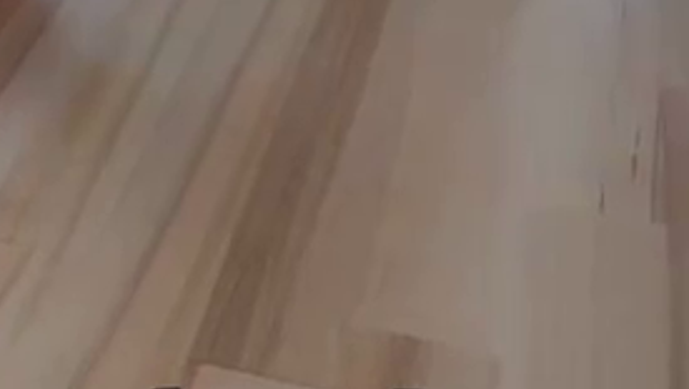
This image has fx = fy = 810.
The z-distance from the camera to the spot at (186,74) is 33.8 cm.
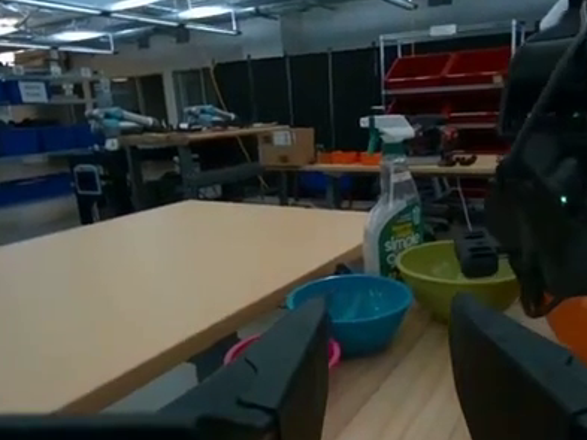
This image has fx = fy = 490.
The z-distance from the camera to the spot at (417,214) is 72.0 cm.
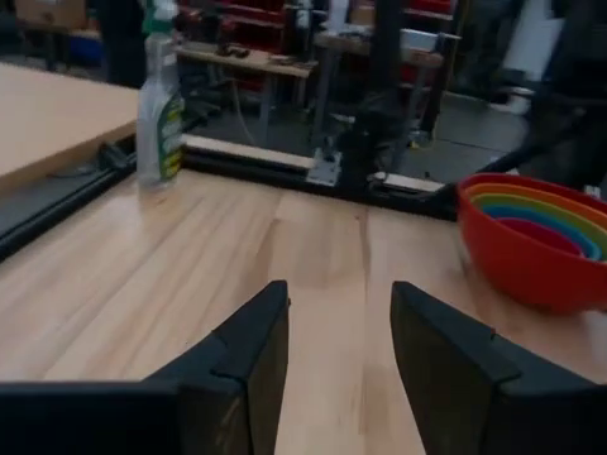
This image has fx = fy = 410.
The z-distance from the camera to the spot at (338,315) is 43.9 cm.
